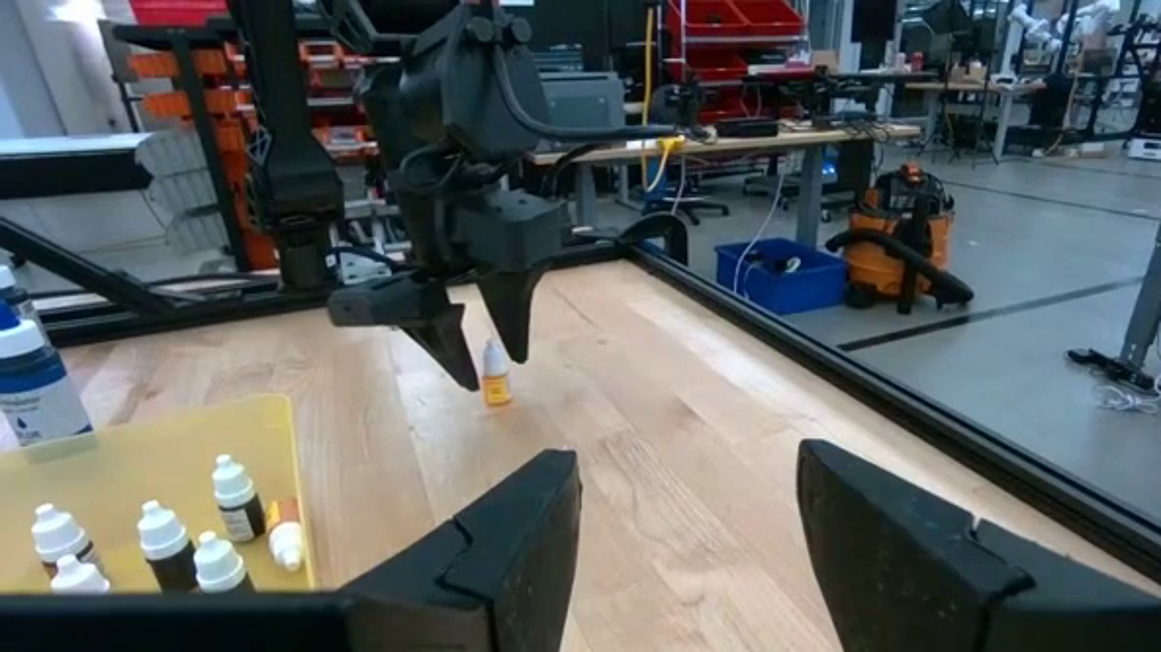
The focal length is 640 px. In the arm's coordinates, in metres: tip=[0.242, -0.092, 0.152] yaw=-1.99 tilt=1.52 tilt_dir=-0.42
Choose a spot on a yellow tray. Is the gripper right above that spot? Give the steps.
Yellow tray: pixel (98, 472)
Spot straight below the gripper: below the picture
Gap right in the picture: about -0.281 m
Gap up in the picture: about 0.173 m
Picture right, in the arm's axes = (cos(yaw), sin(yaw)) = (cos(-1.99), sin(-1.99)) = (-0.407, -0.913)
Picture up, in the arm's axes = (-sin(yaw), cos(yaw)) = (0.913, -0.407)
Move = gap right * picture right + gap up * picture up = -0.281 * (-0.407, -0.913) + 0.173 * (0.913, -0.407) = (0.272, 0.186) m
Goal = tip + move = (0.242, -0.092) + (0.272, 0.186) = (0.514, 0.094) m
Distance to move = sqrt(0.272^2 + 0.186^2) = 0.330 m
Lined up (within 0.02 m)? 0.330 >= 0.02, so no
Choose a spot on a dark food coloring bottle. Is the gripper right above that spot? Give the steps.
Dark food coloring bottle: pixel (167, 547)
Spot straight below the gripper: below the picture
Gap right in the picture: about -0.226 m
Gap up in the picture: about 0.137 m
Picture right, in the arm's axes = (cos(yaw), sin(yaw)) = (cos(-1.99), sin(-1.99)) = (-0.407, -0.913)
Picture up, in the arm's axes = (-sin(yaw), cos(yaw)) = (0.913, -0.407)
Move = gap right * picture right + gap up * picture up = -0.226 * (-0.407, -0.913) + 0.137 * (0.913, -0.407) = (0.217, 0.151) m
Goal = tip + move = (0.242, -0.092) + (0.217, 0.151) = (0.459, 0.059) m
Distance to move = sqrt(0.217^2 + 0.151^2) = 0.264 m
Lined up (within 0.02 m)? 0.264 >= 0.02, so no
